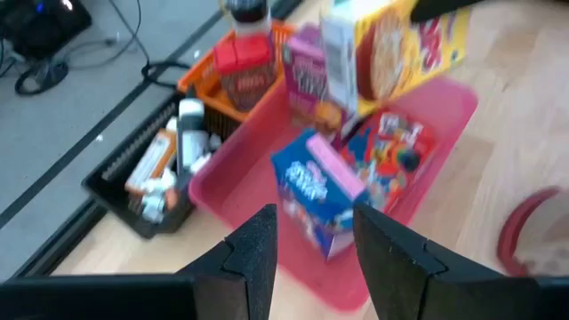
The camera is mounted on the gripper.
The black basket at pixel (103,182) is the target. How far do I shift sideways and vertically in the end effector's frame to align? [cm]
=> 21.3 left / 7.2 down
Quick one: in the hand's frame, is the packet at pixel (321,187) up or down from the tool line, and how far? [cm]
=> 2.9 down
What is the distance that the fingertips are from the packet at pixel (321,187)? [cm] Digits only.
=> 9.2
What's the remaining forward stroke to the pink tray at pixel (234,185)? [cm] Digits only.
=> 20.6
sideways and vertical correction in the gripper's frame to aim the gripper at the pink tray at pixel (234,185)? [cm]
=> 7.1 left / 8.2 down
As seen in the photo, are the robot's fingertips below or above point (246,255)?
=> above
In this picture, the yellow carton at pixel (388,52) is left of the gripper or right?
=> right
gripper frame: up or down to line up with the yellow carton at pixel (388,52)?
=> up
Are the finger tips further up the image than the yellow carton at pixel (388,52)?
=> no
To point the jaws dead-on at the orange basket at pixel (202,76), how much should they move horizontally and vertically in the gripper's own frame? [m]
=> 0.120 left / 0.034 up
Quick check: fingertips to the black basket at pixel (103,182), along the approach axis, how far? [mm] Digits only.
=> 191
